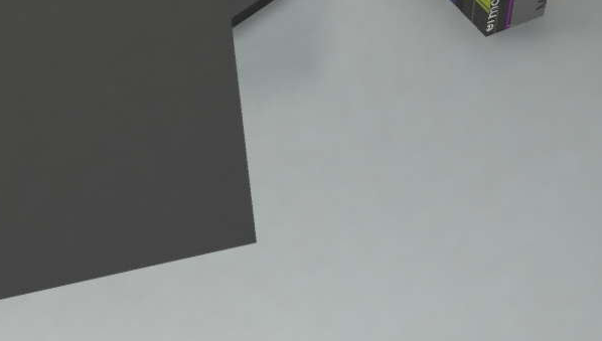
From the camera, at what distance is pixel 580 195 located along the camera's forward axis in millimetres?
561

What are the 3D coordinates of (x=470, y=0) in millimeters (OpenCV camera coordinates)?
(114, -114, 655)

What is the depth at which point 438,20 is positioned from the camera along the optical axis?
668mm

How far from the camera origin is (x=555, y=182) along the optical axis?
1.864 feet

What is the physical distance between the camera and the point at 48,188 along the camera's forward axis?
0.356 metres

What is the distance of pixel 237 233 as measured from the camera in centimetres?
40.3

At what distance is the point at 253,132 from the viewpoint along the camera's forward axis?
0.604 metres

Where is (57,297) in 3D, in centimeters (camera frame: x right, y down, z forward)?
(-13.3, 7.0, 52.6)

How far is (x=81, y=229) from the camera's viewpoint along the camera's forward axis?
0.377 meters

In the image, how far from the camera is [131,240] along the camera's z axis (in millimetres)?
390

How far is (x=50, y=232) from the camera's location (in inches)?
14.72

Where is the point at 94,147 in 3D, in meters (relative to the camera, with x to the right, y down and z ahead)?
(-0.075, -0.008, 0.346)
